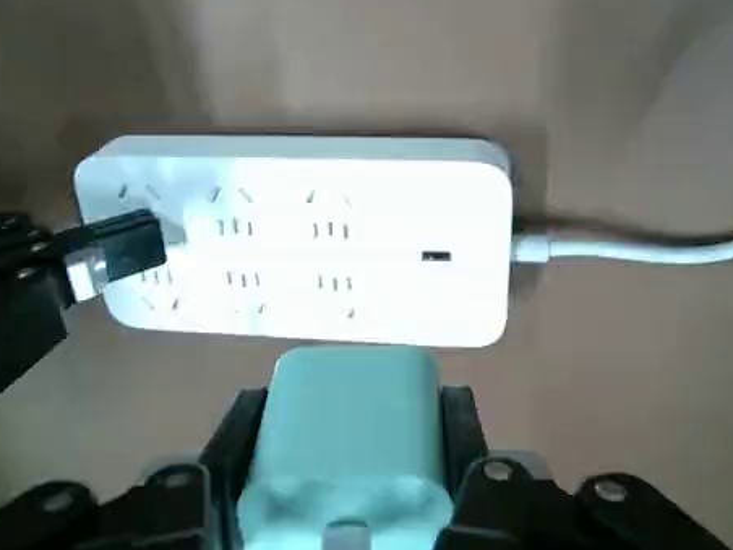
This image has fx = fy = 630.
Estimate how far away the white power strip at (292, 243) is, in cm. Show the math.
Real size ≈ 9.1 cm
Endpoints: (291, 337), (294, 136)
Size in pixels = √((294 − 291)² + (337 − 136)²) = 201 px
Depth = focal length × real size ÷ size in pixels = 630 × 9.1 ÷ 201 = 28.5 cm
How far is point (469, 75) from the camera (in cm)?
25.4
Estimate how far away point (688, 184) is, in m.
0.263
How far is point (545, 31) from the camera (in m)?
0.244
